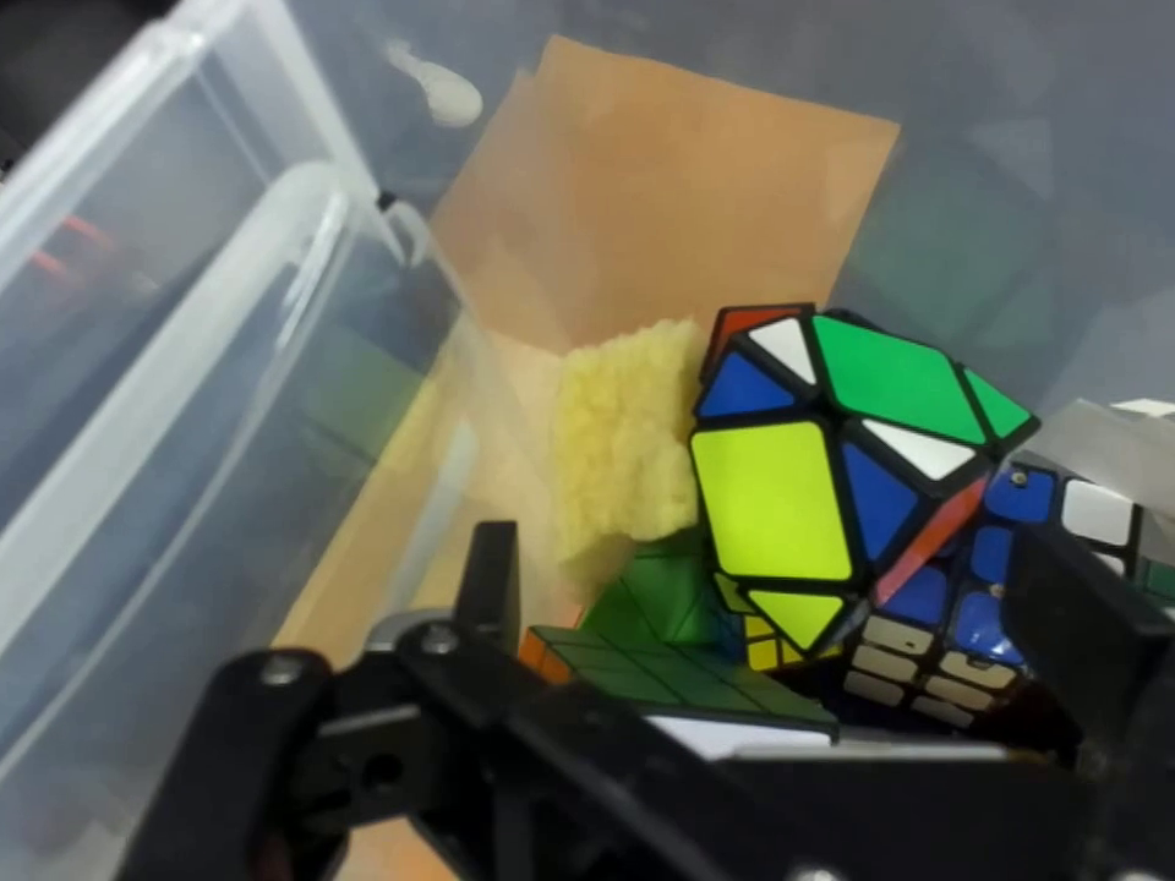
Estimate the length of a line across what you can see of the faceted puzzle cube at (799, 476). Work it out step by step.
Actual size ≈ 6.8 cm
Edges: (727, 575), (901, 339)
Size in pixels = √((901 − 727)² + (575 − 339)²) = 293 px
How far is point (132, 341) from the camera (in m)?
0.11
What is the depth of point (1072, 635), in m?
0.14
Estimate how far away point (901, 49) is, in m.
0.18
